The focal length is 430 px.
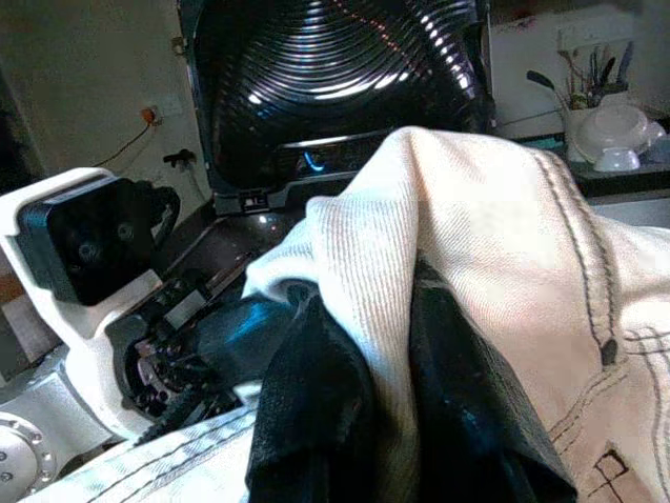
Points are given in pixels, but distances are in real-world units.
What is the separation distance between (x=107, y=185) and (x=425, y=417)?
14.9 centimetres

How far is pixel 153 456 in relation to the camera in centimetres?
10.3

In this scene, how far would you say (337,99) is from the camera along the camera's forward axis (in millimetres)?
712

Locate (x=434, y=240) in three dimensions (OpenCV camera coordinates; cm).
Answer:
(2.5, -0.3, 10.5)

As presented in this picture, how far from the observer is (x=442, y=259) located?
0.344 ft

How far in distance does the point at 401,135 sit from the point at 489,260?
40 mm

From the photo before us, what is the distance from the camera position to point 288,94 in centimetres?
72.2

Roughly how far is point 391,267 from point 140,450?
0.080 meters

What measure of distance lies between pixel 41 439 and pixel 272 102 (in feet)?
2.102

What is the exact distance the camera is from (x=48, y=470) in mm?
194

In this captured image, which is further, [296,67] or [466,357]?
[296,67]

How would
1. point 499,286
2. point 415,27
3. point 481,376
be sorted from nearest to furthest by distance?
1. point 481,376
2. point 499,286
3. point 415,27

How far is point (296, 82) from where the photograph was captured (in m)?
0.713

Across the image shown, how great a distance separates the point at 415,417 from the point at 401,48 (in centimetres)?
70.4

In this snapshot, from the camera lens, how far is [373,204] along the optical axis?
0.087 meters

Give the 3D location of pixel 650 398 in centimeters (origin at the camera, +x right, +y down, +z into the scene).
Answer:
(8.7, 4.0, 11.7)

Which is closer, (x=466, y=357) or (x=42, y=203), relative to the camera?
(x=466, y=357)

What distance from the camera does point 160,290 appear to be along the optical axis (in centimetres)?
16.9

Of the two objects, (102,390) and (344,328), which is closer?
(344,328)

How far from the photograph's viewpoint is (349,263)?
0.240 ft

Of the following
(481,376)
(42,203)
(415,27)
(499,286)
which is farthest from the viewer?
(415,27)

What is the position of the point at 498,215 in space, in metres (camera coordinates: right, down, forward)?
(0.041, -0.009, 0.108)

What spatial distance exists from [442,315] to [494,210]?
5.0 cm
